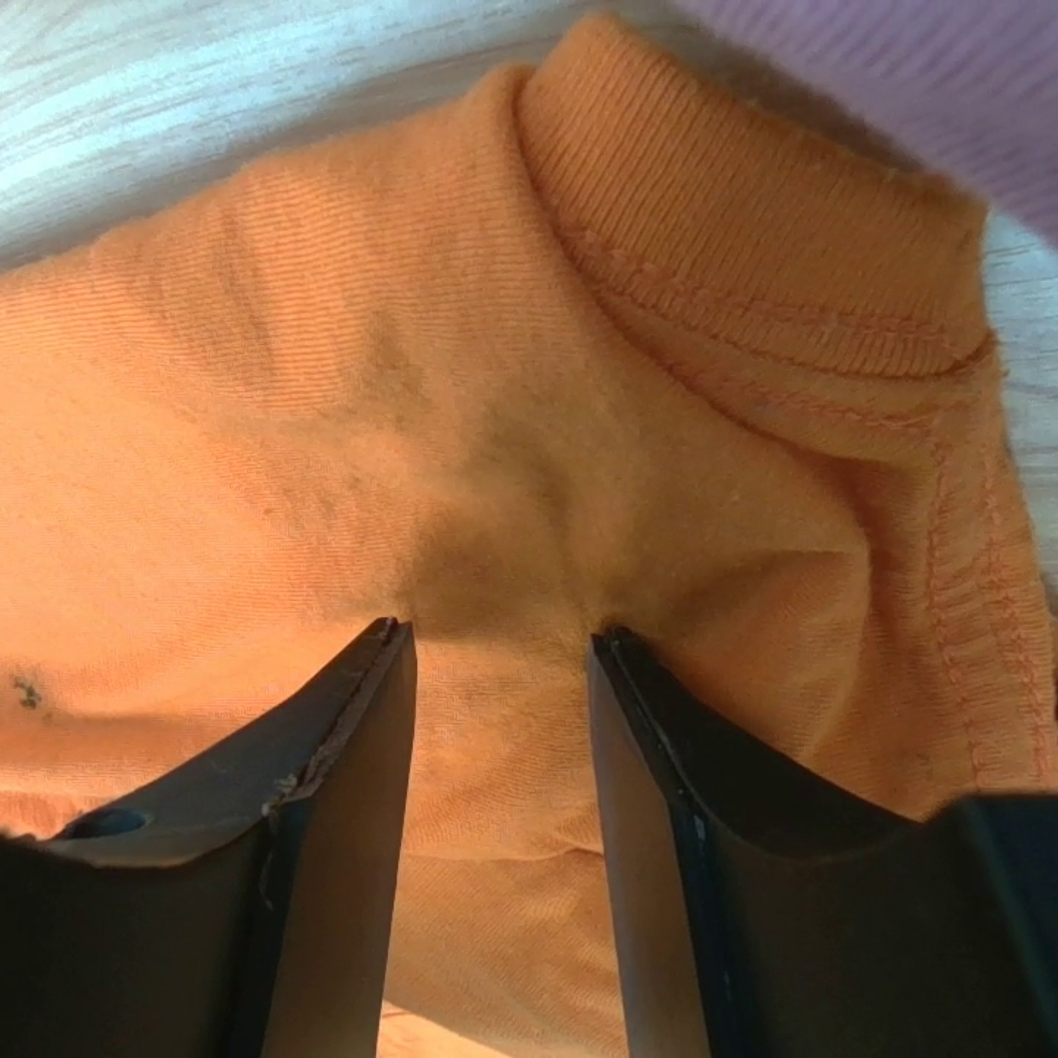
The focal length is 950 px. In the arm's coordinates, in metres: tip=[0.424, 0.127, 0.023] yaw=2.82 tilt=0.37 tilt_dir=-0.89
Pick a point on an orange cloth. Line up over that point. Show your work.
Orange cloth: at (534, 376)
Where the gripper would land: (495, 635)
Gap right in the image ≈ 0.008 m
Gap up in the image ≈ 0.050 m
Image right, in the arm's axes = (cos(yaw), sin(yaw)) = (cos(2.82), sin(2.82)) = (-0.949, 0.316)
Image up, in the arm's axes = (-sin(yaw), cos(yaw)) = (-0.316, -0.949)
Move = gap right * image right + gap up * image up = 0.008 * (-0.949, 0.316) + 0.050 * (-0.316, -0.949) = (-0.023, -0.045) m
Target = tip + move = (0.424, 0.127) + (-0.023, -0.045) = (0.401, 0.082) m
Length of the move = sqrt((-0.023)^2 + (-0.045)^2) = 0.051 m
Lined up to begin with (within 0.02 m)? 0.051 >= 0.02, so no
